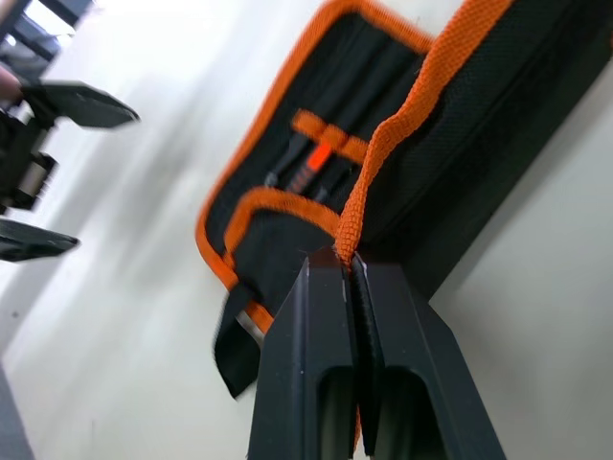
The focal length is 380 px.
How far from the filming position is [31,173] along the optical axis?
0.721ft

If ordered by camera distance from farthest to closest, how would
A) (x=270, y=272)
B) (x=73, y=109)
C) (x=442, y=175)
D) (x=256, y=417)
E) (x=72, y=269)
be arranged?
(x=72, y=269) > (x=73, y=109) > (x=270, y=272) > (x=442, y=175) > (x=256, y=417)

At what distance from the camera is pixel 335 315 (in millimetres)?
64

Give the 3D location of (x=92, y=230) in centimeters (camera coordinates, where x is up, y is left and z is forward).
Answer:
(-0.2, 17.2, 29.8)

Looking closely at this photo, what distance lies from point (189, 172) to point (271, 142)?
0.081 meters

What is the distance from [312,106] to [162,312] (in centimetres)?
14.2

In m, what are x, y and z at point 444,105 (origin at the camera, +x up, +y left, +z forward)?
(0.038, -0.043, 0.116)

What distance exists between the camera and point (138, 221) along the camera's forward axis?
26.8 cm

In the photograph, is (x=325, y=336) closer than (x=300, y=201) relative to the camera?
Yes

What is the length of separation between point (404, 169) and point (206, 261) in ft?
0.422

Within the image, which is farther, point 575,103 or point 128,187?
point 128,187

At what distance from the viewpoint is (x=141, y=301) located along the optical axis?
0.229m

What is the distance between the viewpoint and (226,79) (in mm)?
275

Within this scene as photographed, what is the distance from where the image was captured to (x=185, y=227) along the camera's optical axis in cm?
23.5

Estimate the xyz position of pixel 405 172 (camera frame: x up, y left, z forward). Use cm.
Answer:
(1.8, -3.1, 11.9)

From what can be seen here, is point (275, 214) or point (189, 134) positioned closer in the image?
point (275, 214)

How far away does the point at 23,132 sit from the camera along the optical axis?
214 mm

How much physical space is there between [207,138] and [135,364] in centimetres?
15.1

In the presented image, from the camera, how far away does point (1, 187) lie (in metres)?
0.208

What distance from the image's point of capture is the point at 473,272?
0.413 feet

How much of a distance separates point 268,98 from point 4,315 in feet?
0.997

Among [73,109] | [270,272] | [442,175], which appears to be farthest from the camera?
[73,109]

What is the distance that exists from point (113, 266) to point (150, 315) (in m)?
0.066
